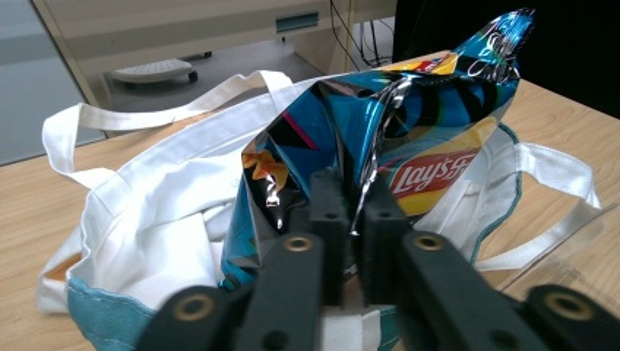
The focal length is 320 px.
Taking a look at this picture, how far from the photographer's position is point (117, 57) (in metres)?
1.178

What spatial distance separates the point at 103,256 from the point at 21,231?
0.168m

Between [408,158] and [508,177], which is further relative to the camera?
[508,177]

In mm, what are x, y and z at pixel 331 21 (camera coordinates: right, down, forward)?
(96, -715, 1463)

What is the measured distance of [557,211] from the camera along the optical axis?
12.10 inches

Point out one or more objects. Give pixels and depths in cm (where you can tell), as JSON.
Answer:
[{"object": "white tote bag", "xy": [168, 198], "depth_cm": 26.8}, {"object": "blue chip bag", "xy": [388, 125]}]

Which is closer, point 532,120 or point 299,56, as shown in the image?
point 532,120

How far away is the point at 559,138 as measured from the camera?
397 mm

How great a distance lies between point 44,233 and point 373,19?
160.8cm

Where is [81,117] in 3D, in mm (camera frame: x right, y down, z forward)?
(-224, -57, 308)

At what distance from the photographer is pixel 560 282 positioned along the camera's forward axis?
25.1cm

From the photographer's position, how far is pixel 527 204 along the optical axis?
1.034 feet

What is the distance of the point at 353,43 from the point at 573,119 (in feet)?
4.371

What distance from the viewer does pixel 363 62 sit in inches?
67.11

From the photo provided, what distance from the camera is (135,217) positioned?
22.9 centimetres

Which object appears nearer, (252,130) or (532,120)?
(252,130)

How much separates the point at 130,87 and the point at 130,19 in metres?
0.622

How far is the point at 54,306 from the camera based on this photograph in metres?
0.227
